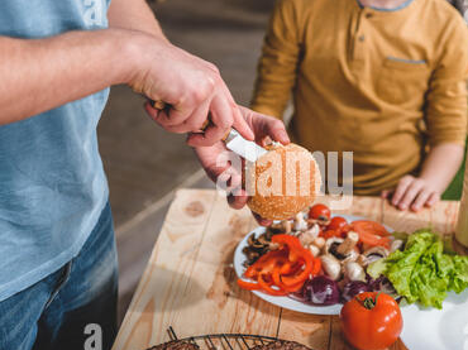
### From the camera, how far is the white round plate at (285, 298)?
1075 mm

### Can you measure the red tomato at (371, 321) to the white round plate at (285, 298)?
143 mm

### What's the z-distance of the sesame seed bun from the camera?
1023 mm

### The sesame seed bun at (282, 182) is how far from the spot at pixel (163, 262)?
251 mm

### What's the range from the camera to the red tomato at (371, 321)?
972 mm

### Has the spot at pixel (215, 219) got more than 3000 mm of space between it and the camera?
No

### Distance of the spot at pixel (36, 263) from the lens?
1036 mm

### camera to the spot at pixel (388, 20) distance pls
1425 mm

